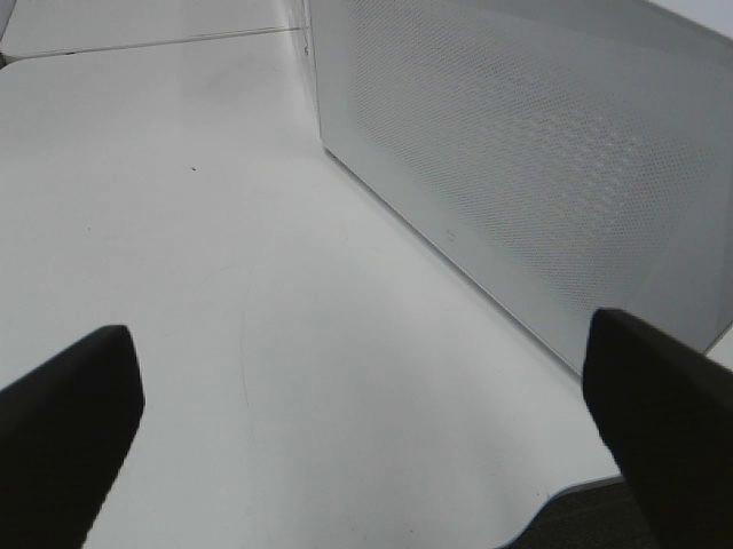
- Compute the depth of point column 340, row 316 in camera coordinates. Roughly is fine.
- Approximately 44 cm.
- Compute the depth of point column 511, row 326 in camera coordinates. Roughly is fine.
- Approximately 43 cm.
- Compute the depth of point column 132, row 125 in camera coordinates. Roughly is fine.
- Approximately 60 cm.
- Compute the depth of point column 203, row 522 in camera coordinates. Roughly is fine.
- Approximately 35 cm.
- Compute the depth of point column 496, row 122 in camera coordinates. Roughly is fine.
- Approximately 33 cm.
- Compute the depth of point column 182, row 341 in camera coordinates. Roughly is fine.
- Approximately 43 cm.
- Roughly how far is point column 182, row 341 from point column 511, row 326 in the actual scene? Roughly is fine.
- My estimate is 25 cm.
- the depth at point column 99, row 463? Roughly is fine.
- Its depth is about 10 cm.
